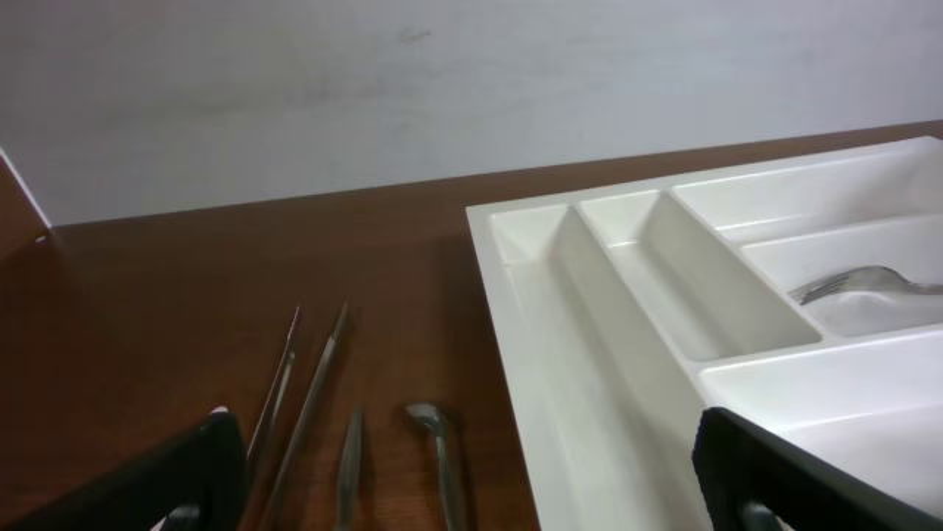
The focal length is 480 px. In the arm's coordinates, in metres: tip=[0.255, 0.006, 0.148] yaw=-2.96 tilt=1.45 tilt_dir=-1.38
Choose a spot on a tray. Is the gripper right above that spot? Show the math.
Tray: at (634, 363)
Going straight down, the gripper lands: below the image
Gap right in the image: about 0.088 m
Gap up in the image: about 0.161 m
Image right, in the arm's axes = (cos(yaw), sin(yaw)) = (cos(-2.96), sin(-2.96)) = (-0.984, -0.181)
Image up, in the arm's axes = (-sin(yaw), cos(yaw)) = (0.181, -0.984)
Move = gap right * image right + gap up * image up = 0.088 * (-0.984, -0.181) + 0.161 * (0.181, -0.984) = (-0.057, -0.174) m
Goal = tip + move = (0.255, 0.006) + (-0.057, -0.174) = (0.198, -0.168) m
Distance to move = sqrt((-0.057)^2 + (-0.174)^2) = 0.183 m
Lined up (within 0.02 m)? 0.183 >= 0.02, so no
